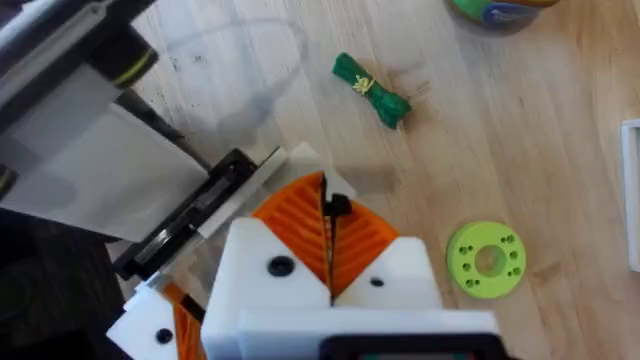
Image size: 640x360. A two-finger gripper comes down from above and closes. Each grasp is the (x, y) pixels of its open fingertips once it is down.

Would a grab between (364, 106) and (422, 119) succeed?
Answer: No

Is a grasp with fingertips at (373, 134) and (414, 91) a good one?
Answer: Yes

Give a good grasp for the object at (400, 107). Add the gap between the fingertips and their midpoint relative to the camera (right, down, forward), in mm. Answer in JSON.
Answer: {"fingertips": [[357, 105], [382, 78]], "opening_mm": 42, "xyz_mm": [51, -94, 415]}

